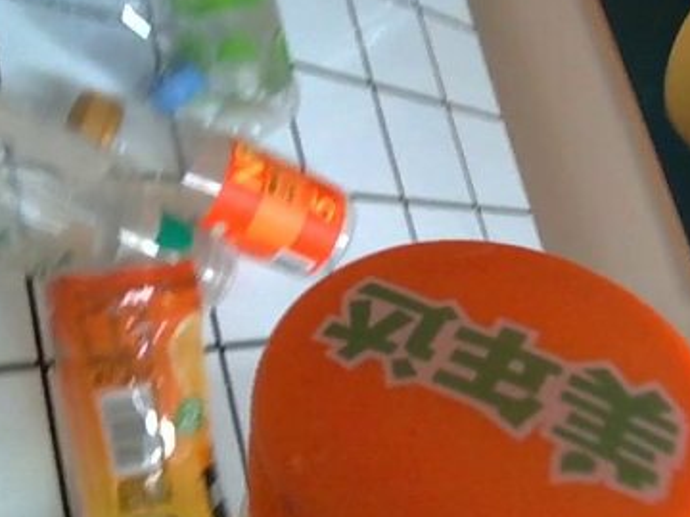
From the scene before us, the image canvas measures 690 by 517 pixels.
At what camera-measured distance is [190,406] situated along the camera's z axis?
300 millimetres

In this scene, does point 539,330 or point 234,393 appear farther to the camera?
point 234,393

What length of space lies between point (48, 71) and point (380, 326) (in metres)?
0.385

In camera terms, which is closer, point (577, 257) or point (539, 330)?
point (539, 330)

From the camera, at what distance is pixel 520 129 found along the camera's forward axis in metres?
0.800

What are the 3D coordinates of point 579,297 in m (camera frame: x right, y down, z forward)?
(0.024, 0.004, 0.075)

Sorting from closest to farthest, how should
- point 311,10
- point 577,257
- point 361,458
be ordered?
point 361,458
point 311,10
point 577,257

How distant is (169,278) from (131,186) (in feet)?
0.279

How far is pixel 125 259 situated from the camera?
349mm

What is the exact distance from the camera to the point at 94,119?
365 mm

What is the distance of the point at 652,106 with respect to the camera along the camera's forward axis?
0.711m

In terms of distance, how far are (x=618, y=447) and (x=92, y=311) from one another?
0.250m

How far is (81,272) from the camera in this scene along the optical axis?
0.939 feet

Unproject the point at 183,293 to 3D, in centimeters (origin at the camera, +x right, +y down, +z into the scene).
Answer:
(-6.3, 1.4, 30.0)

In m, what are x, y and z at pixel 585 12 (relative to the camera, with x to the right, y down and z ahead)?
(0.241, -0.246, 0.755)

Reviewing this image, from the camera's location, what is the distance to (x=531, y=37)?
79.3 cm

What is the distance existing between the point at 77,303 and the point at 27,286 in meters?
0.088

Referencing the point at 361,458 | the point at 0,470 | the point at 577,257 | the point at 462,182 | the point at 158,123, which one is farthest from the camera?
the point at 577,257

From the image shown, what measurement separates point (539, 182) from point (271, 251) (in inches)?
17.58

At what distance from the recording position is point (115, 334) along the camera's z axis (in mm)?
285

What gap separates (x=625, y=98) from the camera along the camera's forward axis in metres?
0.728

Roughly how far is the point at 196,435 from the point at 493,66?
62.7 centimetres

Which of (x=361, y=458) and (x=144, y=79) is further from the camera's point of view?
(x=144, y=79)
